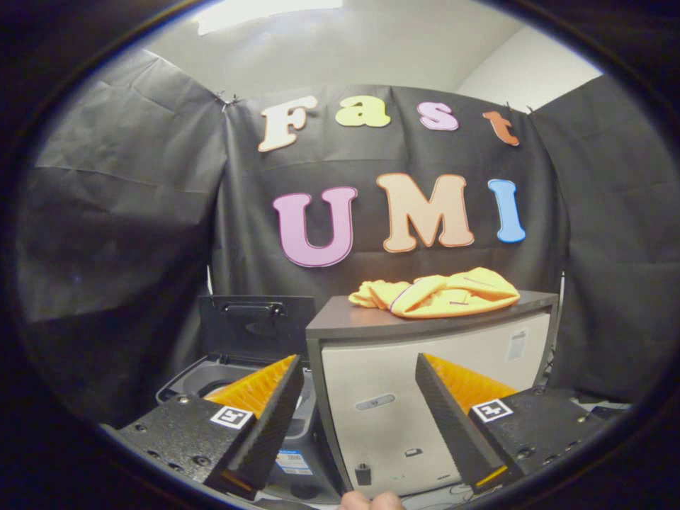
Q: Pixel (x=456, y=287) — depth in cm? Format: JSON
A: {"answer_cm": 31.9}
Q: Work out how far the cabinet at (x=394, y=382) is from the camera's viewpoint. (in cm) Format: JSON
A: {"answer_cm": 25.2}
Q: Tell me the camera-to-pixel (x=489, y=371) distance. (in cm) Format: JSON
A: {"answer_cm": 24.2}
